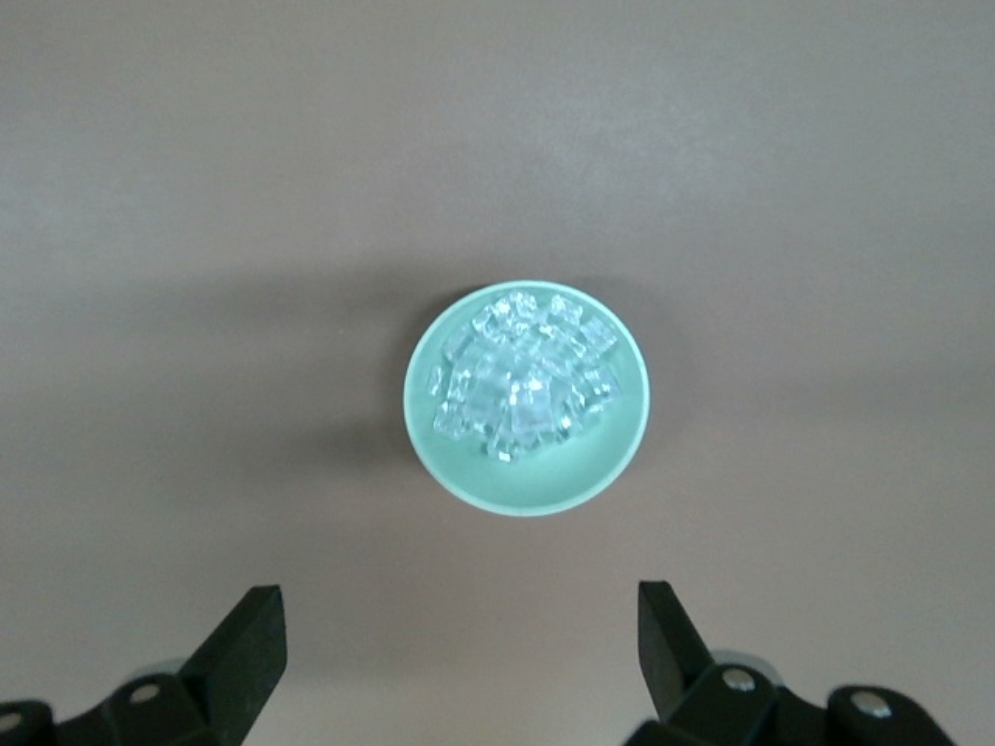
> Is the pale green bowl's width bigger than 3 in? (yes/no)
yes
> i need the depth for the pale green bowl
approximately 14.2 in
